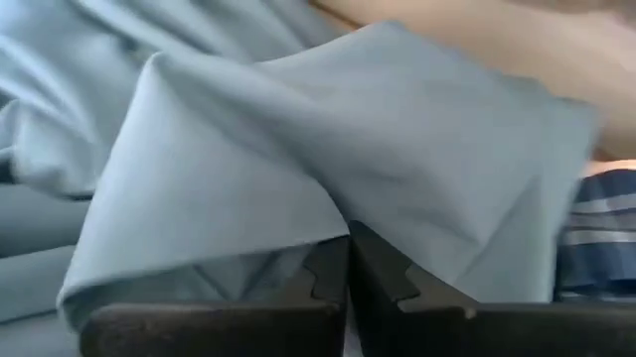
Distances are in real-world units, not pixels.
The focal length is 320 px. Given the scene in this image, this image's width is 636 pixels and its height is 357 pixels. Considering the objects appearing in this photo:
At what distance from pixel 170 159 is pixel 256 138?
27 millimetres

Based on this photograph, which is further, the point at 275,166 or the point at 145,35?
the point at 145,35

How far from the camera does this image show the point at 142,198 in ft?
0.30

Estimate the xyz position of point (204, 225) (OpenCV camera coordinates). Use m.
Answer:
(-0.034, 0.013, 0.093)

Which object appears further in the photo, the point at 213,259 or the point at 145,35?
the point at 145,35

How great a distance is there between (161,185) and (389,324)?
7.2 centimetres

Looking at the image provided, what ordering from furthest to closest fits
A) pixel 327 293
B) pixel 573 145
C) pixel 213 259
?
pixel 573 145 > pixel 213 259 > pixel 327 293

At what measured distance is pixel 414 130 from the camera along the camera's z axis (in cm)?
11.2

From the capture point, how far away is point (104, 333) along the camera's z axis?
0.113 feet

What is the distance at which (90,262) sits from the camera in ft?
0.28

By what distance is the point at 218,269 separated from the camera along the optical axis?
0.327 feet

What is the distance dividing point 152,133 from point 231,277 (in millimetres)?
50

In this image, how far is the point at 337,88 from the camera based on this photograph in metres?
0.12

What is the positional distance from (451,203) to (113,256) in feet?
0.34

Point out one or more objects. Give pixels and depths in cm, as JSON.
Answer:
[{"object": "teal-green garment", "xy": [342, 223], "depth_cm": 9.9}]

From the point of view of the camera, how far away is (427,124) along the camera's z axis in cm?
11.5

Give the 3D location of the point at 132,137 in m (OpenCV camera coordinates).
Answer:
(-0.057, -0.013, 0.097)

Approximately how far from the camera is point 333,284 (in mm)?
64
